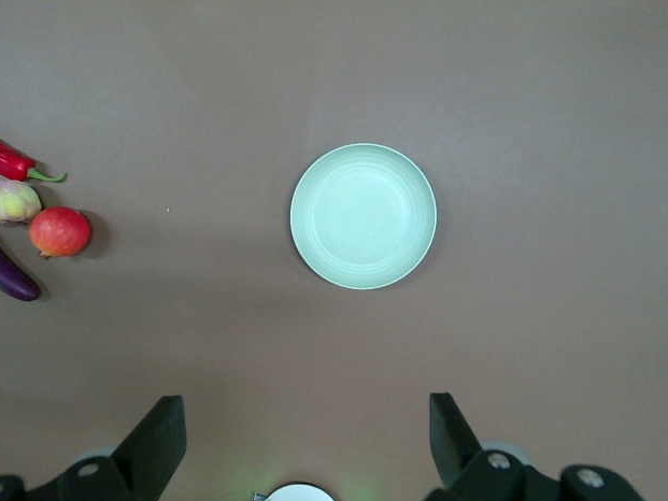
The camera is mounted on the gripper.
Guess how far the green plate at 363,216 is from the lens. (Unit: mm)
653 mm
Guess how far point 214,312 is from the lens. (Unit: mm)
692 mm
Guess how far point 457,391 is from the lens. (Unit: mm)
695 mm
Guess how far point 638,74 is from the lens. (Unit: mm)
614 mm
